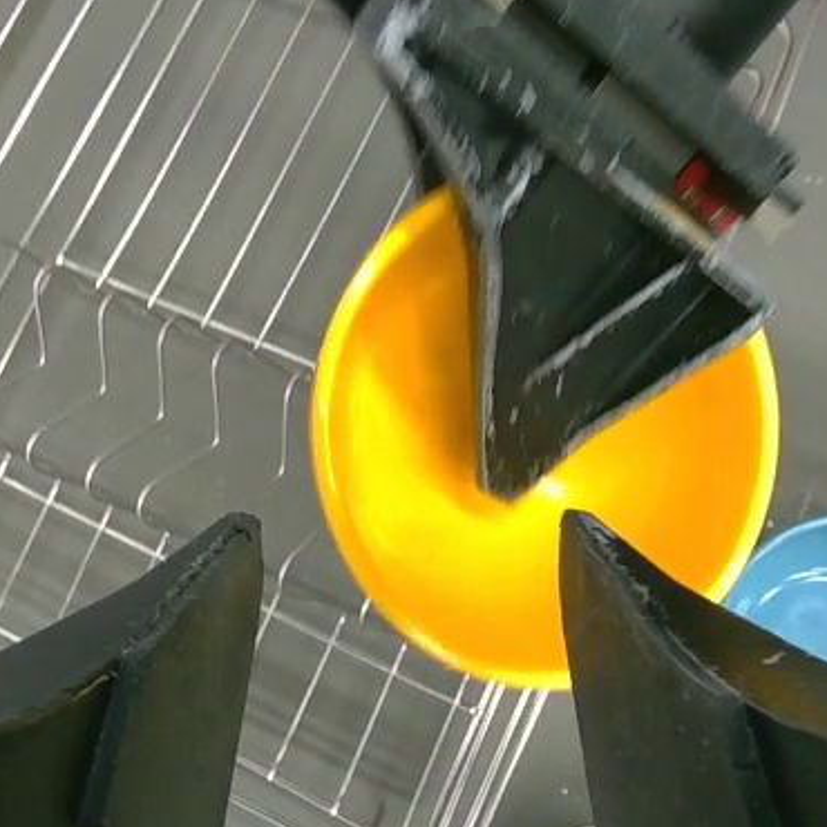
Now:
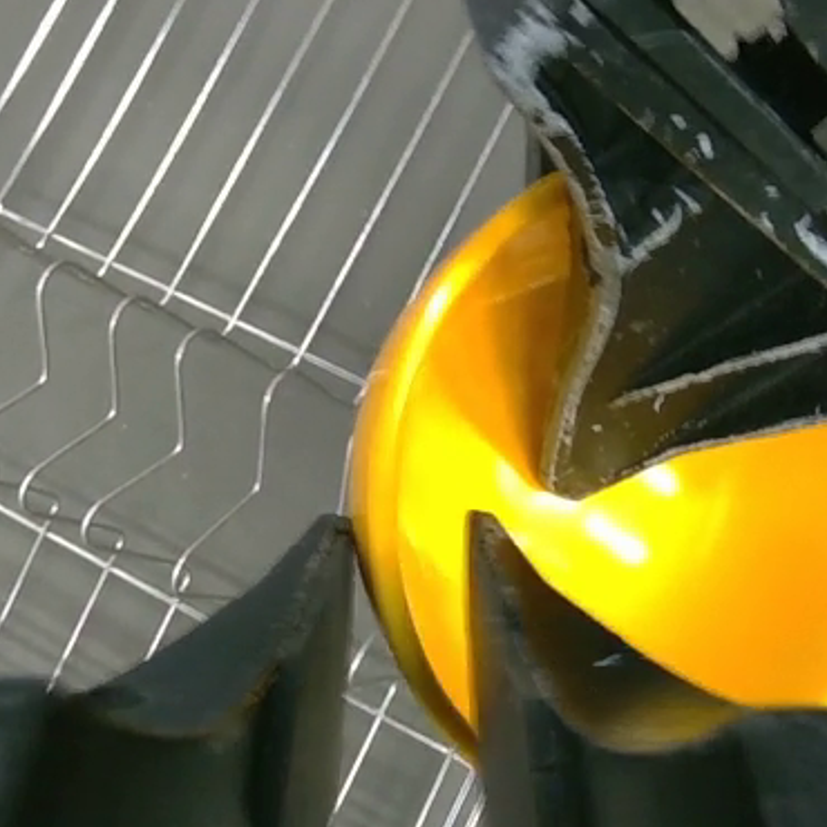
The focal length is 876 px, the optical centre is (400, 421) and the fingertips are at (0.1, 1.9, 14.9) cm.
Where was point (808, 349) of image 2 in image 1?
[654, 293]
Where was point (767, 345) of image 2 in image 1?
[625, 296]
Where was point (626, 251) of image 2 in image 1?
[497, 204]
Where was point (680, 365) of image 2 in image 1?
[566, 333]
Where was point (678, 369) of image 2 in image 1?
[565, 337]
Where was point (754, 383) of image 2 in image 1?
[626, 343]
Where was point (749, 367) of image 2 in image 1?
[616, 322]
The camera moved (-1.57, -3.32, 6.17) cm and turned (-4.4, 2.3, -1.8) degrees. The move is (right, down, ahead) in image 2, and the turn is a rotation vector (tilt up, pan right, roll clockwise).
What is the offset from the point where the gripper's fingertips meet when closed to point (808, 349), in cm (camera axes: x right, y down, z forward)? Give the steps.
Same point in image 1: (654, 293)
Lens distortion: small
With the camera's turn undone = (654, 293) rotated by (4.4, -2.3, 1.8) degrees = (624, 233)
Parallax in x = 624 − 808 = -184 px
Pixels from centre = 624 − 400 = 224 px
Depth = (focal length × move right − pixels from centre × move ahead) ÷ parallax = (876 × (-1.57) − 224 × 6.17) ÷ (-184) = (-1375.32 − 1382.08) ÷ (-184) = -2757.4 ÷ (-184) = 15.0 cm
Right of the camera = (x − centre x) × depth ÷ focal length = (808 − 400) × 15.0 ÷ 876 = 7.0 cm
Down from the camera = (y − centre y) × depth ÷ focal length = (349 − 421) × 15.0 ÷ 876 = -1.2 cm
Offset = (right, down, depth) − fingertips = (7.0, -1.2, 15.0) − (0.1, 1.9, 14.9) = (6.9, -3.1, 0.1) cm
Is that point where the fingertips would close? no
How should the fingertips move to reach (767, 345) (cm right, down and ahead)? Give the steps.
Same point in image 1: (625, 296)
Lens distortion: small
With the camera's turn undone = (625, 296) rotated by (4.4, -2.3, 1.8) degrees = (596, 235)
Parallax in x = 596 − 767 = -171 px
Pixels from centre = 596 − 400 = 196 px
Depth = (focal length × move right − pixels from centre × move ahead) ÷ parallax = (876 × (-1.57) − 196 × 6.17) ÷ (-171) = (-1375.32 − 1209.32) ÷ (-171) = -2584.64 ÷ (-171) = 15.1 cm
Right of the camera = (x − centre x) × depth ÷ focal length = (767 − 400) × 15.1 ÷ 876 = 6.3 cm
Down from the camera = (y − centre y) × depth ÷ focal length = (345 − 421) × 15.1 ÷ 876 = -1.3 cm
Offset = (right, down, depth) − fingertips = (6.3, -1.3, 15.1) − (0.1, 1.9, 14.9) = (6.2, -3.2, 0.2) cm
Is that point where the fingertips would close? no
